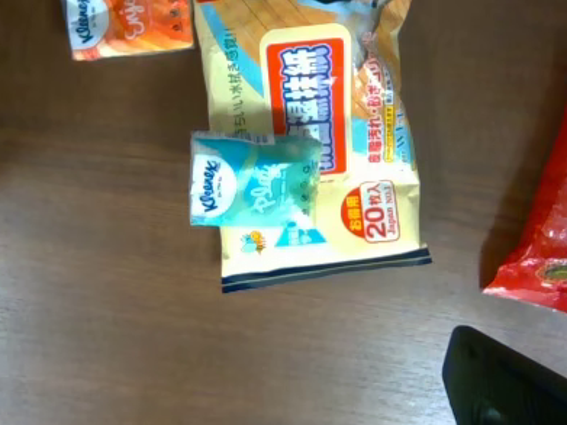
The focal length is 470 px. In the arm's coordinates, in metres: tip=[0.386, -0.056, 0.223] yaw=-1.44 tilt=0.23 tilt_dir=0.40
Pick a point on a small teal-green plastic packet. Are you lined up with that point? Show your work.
Small teal-green plastic packet: at (253, 173)
Going straight down, the gripper lands at: (234, 178)
Gap right in the picture ≈ 0.010 m
Gap up in the picture ≈ 0.003 m
Picture right, in the arm's axes = (cos(yaw), sin(yaw)) = (cos(-1.44), sin(-1.44)) = (0.130, -0.991)
Picture up, in the arm's axes = (-sin(yaw), cos(yaw)) = (0.991, 0.130)
Move = gap right × picture right + gap up × picture up = 0.010 × (0.130, -0.991) + 0.003 × (0.991, 0.130) = (0.004, -0.010) m
New position = tip + move = (0.386, -0.056) + (0.004, -0.010) = (0.390, -0.066) m
Length of the move = √(0.004² + (-0.010)²) = 0.011 m
Lined up (within 0.02 m)? 0.011 < 0.02, so yes
